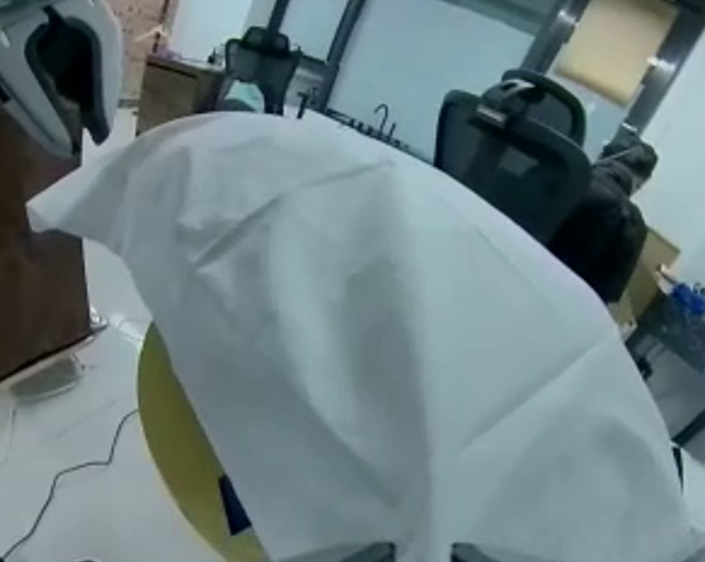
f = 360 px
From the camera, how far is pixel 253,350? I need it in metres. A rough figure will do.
around 0.18 m
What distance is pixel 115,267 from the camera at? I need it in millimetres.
around 1614 mm
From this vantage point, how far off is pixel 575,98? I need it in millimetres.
around 720 mm
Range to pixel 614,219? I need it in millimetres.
around 863 mm
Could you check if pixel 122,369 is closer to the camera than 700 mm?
no
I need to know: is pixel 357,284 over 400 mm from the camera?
no
